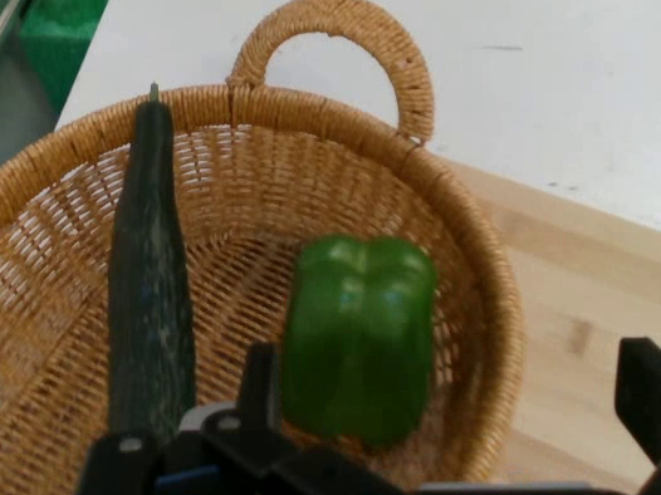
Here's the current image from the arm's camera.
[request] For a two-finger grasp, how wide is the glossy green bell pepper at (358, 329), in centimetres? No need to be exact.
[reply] approximately 6 centimetres
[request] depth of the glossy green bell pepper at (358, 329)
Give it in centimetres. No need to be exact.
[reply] approximately 30 centimetres
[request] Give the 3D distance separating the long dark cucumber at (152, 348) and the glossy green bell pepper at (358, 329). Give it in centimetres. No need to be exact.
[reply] approximately 8 centimetres
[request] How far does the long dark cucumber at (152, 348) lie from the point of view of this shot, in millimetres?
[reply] approximately 300 millimetres
